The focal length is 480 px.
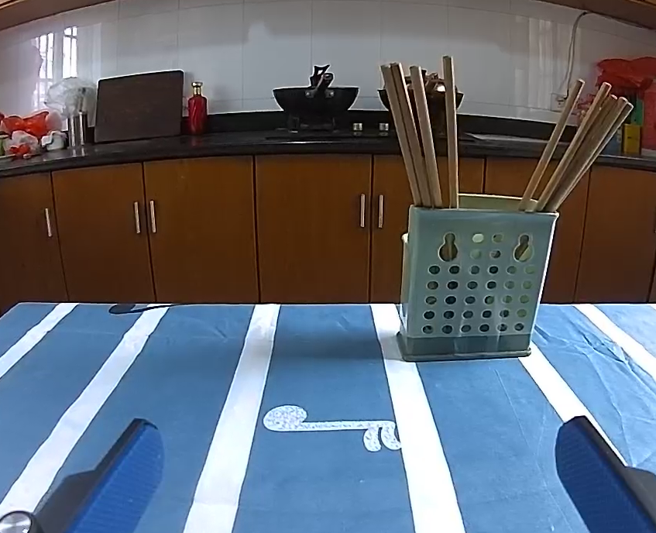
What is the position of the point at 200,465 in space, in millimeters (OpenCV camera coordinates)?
(-86, 130, 288)

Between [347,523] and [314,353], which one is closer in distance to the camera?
[347,523]

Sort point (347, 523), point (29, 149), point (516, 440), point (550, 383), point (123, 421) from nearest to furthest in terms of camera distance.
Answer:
point (347, 523) < point (516, 440) < point (123, 421) < point (550, 383) < point (29, 149)

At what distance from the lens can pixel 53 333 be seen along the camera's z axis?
1.536 ft

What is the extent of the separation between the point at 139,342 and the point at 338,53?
5.831 ft

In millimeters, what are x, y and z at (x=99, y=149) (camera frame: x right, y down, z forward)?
(-863, -444, 1614)

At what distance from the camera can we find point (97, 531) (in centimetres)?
7.5

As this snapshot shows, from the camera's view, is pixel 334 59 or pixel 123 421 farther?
pixel 334 59

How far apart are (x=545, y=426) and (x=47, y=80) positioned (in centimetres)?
244.9

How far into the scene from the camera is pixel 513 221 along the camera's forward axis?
382 millimetres

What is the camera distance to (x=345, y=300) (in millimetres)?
1644

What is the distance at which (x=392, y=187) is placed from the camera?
59.98 inches

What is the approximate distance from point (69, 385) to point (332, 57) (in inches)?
73.21

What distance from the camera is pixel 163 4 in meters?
1.834

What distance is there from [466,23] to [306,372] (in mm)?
1978

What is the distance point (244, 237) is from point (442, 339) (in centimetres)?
121.8

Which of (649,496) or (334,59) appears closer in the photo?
(649,496)

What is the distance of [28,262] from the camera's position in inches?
62.10

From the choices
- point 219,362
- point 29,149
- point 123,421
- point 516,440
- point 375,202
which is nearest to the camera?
point 516,440

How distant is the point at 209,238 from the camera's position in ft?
5.138

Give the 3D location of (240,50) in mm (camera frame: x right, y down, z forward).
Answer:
(-391, -940, 1905)

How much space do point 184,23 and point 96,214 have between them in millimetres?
971

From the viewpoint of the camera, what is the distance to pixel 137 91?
6.181ft
